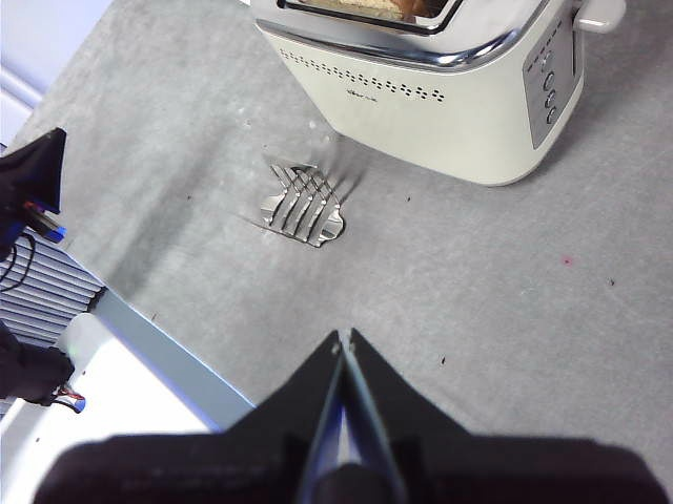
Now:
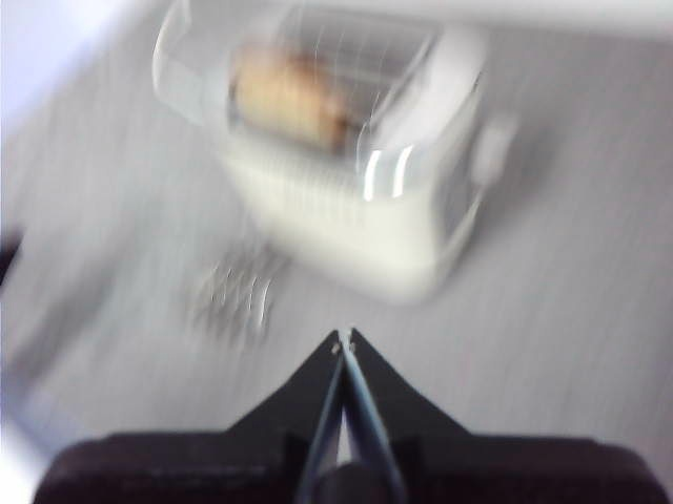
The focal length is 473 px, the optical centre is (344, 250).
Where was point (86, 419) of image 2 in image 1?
[177, 338]
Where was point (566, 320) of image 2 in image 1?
out of view
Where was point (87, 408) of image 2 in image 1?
[177, 328]
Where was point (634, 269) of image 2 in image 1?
out of view
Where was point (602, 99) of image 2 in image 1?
out of view
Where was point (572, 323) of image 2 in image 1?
out of view
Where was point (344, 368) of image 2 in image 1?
on the gripper
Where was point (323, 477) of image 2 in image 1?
on the gripper
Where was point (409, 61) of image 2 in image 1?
out of view
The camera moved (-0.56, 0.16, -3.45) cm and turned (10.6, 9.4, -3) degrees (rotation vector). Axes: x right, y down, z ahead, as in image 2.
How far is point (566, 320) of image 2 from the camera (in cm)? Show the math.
In image 1: out of view, so can't triangulate
Estimated depth ≈ 44.3 cm
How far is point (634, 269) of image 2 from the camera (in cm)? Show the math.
In image 1: out of view, so can't triangulate
Estimated depth ≈ 45.4 cm
